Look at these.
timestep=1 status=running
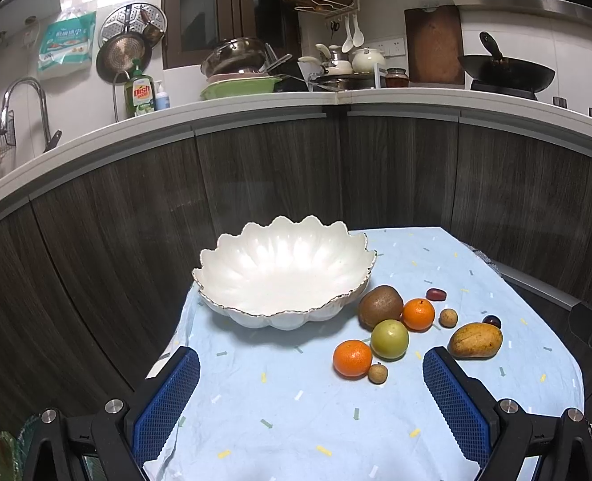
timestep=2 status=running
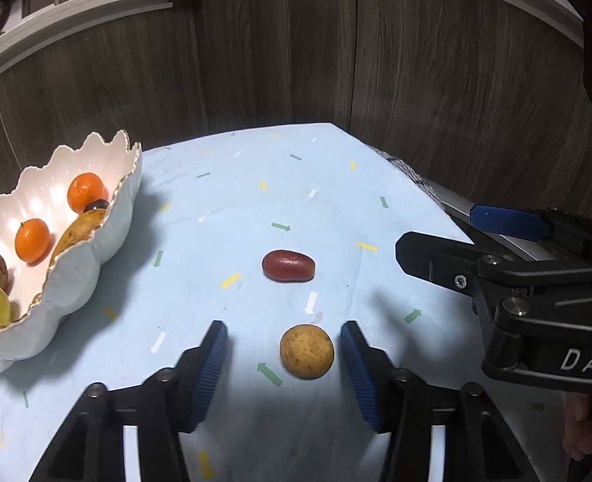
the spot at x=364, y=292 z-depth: 15.4 centimetres
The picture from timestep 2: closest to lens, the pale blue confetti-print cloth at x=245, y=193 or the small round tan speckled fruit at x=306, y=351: The small round tan speckled fruit
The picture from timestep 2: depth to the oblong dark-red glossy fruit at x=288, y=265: 15.6 centimetres
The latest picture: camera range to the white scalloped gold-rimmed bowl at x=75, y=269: 9.8 centimetres
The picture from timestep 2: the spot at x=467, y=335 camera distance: 12.7 centimetres
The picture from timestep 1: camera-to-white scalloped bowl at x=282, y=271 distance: 50.1 centimetres
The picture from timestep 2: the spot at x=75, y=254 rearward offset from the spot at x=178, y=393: 3.0 centimetres
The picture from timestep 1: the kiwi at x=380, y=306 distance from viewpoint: 33.6 centimetres
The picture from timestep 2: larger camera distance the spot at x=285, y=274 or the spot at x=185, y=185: The spot at x=185, y=185
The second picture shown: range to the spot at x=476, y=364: 11.3 centimetres
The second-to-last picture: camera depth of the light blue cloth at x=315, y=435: 22.1 centimetres
